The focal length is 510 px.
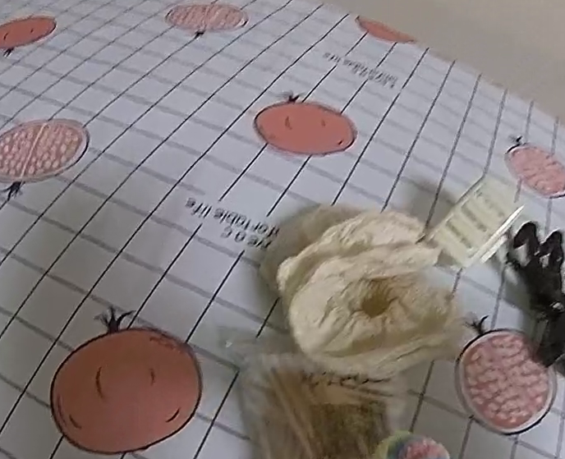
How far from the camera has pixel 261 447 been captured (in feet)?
0.634

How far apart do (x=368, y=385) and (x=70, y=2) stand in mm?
458

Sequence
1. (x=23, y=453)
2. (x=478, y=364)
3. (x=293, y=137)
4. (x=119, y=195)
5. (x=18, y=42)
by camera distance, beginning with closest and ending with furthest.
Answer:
(x=23, y=453) → (x=478, y=364) → (x=119, y=195) → (x=293, y=137) → (x=18, y=42)

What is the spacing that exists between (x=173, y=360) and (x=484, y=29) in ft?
1.585

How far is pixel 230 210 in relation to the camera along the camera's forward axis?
29.1 centimetres

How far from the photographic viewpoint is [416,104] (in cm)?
40.4

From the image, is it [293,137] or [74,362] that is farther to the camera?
[293,137]

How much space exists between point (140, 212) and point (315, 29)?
0.885 feet

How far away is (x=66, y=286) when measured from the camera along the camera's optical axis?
243 mm

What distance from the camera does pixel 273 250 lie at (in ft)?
0.881

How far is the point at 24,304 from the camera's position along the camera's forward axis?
9.19 inches

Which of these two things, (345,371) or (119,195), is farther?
(119,195)

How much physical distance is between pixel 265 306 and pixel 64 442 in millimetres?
119

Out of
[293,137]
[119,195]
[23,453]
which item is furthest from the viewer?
[293,137]

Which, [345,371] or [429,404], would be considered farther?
[429,404]

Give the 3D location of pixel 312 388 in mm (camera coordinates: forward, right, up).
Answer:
(204, 12, -66)

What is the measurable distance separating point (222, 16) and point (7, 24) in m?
0.207

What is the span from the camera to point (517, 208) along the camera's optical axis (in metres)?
0.260

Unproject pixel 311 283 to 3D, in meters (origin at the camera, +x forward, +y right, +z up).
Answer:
(0.213, 0.012, -0.023)

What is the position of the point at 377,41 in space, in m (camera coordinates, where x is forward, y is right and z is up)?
(0.463, 0.083, 0.186)

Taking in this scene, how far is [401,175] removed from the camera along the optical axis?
1.115ft

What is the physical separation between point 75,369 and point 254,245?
0.115m

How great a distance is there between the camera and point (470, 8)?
1.637ft
